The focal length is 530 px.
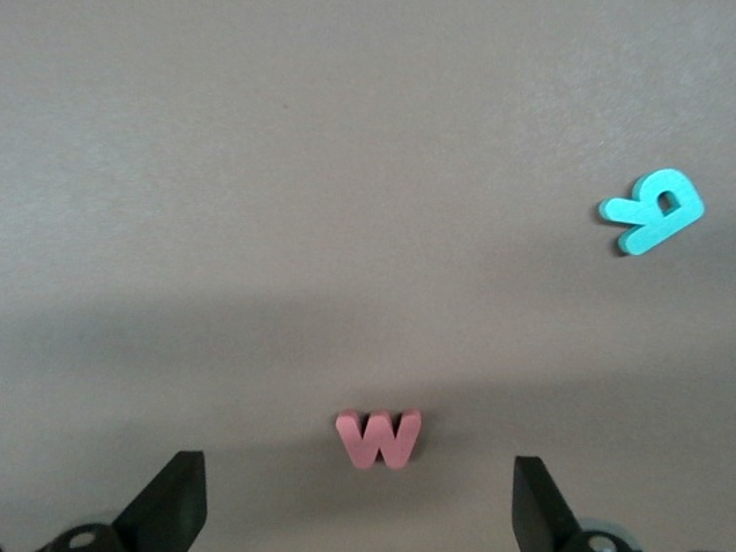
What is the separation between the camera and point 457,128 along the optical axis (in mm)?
211

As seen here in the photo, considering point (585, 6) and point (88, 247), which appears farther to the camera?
point (88, 247)

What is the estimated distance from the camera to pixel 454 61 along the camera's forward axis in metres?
0.21

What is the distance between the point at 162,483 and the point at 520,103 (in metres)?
0.18

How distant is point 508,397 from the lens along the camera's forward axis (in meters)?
0.22

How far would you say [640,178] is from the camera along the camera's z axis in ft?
0.68

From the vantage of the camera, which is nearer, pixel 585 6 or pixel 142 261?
pixel 585 6

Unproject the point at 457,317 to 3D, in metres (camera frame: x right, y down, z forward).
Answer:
(0.038, 0.018, 0.220)

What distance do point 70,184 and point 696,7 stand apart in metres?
0.26

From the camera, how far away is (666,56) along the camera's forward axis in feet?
0.66

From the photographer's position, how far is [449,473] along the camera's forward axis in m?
0.23

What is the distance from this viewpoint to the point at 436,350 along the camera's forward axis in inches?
8.76

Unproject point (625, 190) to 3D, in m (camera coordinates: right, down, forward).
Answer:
(0.106, -0.035, 0.209)

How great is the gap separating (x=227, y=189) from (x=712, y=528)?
0.848ft

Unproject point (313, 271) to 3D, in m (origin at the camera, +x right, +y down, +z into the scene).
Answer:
(-0.022, -0.002, 0.222)

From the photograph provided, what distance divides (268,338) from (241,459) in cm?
5.7

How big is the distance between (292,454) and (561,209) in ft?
0.51

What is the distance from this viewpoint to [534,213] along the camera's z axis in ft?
0.70

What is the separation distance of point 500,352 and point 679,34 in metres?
0.15

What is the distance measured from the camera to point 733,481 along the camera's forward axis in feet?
0.72
